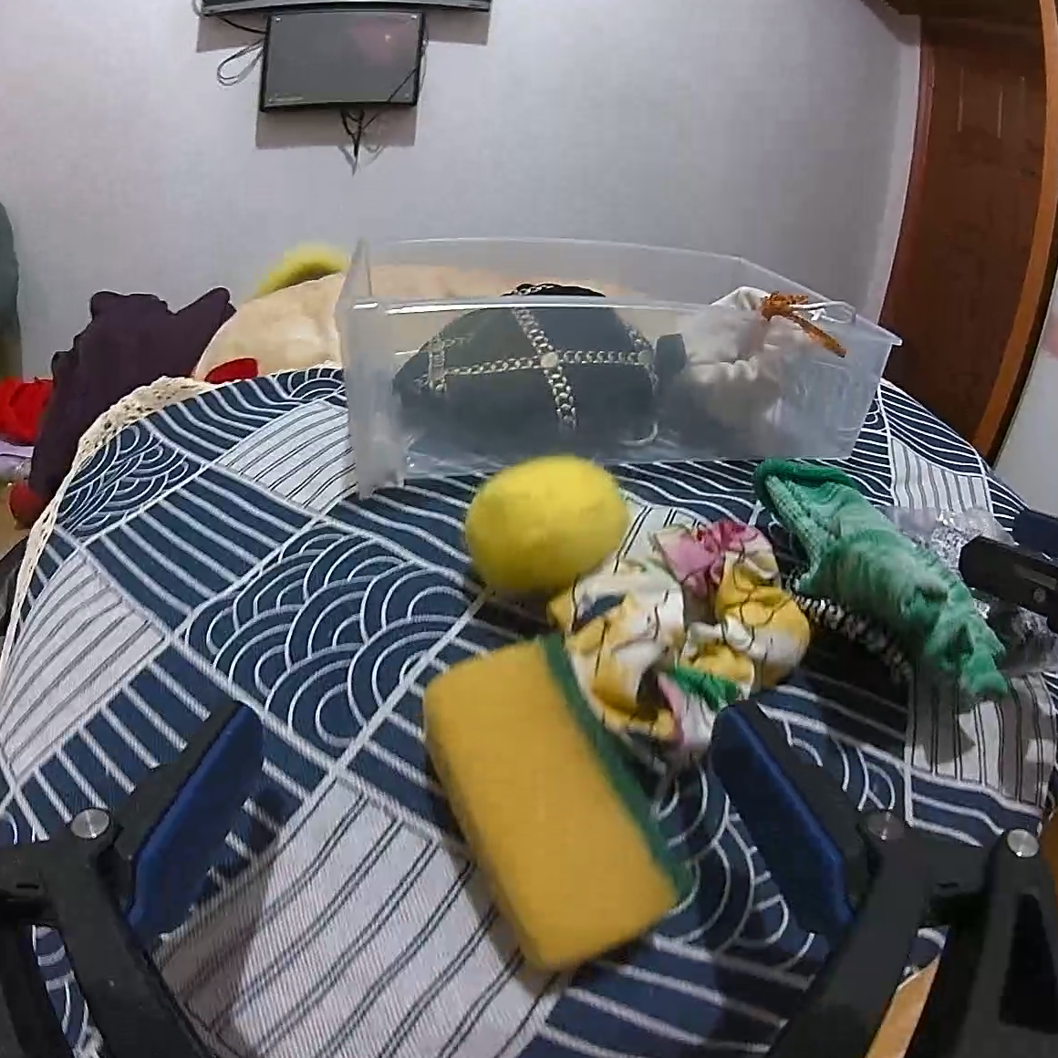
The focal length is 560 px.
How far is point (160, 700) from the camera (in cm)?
14.0
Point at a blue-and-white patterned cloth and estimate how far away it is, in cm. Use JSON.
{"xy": [269, 544], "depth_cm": 19.4}
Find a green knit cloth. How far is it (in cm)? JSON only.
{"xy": [879, 581], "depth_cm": 12.4}
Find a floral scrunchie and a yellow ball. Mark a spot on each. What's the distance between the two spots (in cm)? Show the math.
Floral scrunchie: pixel (679, 625), depth ≈ 12.9 cm
Yellow ball: pixel (545, 522), depth ≈ 14.6 cm
Difference across the image ≈ 4.0 cm
Depth difference = 14.6 - 12.9 = 1.7 cm
Distance = √(difference across the image² + depth difference²) = √(4.0² + 1.7²) = 4.3 cm
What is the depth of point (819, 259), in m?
1.65
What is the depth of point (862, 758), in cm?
12.7
